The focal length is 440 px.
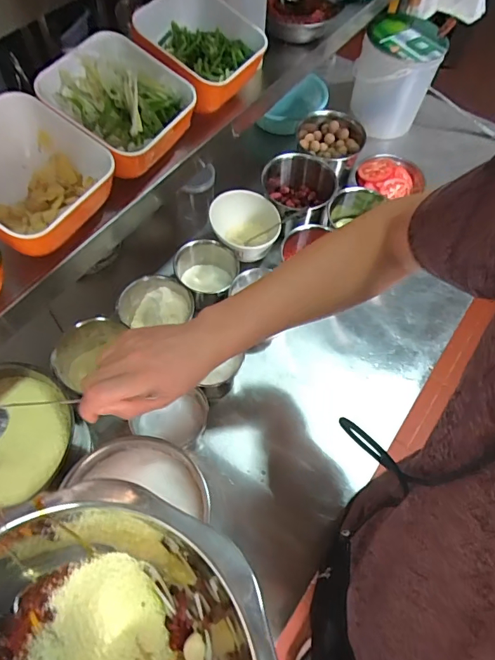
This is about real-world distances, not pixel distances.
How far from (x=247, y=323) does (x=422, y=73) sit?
84.8 centimetres

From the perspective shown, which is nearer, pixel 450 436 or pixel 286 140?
pixel 450 436

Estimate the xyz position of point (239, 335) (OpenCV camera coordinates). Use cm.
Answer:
(-0.9, 0.6, 47.2)

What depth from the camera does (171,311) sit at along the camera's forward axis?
2.633ft

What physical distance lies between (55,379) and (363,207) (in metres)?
0.711

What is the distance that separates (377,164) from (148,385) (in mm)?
783

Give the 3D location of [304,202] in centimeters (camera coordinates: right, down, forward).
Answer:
(12.7, -28.6, 98.1)

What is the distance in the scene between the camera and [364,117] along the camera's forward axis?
1.161m

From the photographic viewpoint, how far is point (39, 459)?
618 mm

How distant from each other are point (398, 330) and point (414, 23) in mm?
730

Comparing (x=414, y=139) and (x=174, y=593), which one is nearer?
(x=174, y=593)

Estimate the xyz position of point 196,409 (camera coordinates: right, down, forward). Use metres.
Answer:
(-0.083, 0.129, 0.713)

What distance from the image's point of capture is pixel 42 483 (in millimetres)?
613

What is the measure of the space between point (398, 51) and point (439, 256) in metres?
0.805

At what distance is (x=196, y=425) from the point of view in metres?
0.716

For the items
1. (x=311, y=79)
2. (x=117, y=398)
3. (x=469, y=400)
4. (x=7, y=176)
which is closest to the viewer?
(x=469, y=400)

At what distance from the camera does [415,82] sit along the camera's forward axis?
1.000 metres

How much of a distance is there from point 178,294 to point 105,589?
48.7 centimetres

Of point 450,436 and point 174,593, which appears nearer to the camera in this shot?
point 450,436

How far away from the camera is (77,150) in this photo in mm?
535

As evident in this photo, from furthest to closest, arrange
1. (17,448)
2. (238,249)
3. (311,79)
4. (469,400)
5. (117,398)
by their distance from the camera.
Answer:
1. (311,79)
2. (238,249)
3. (17,448)
4. (117,398)
5. (469,400)

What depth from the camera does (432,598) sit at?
1.026 ft

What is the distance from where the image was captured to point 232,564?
39.2 cm
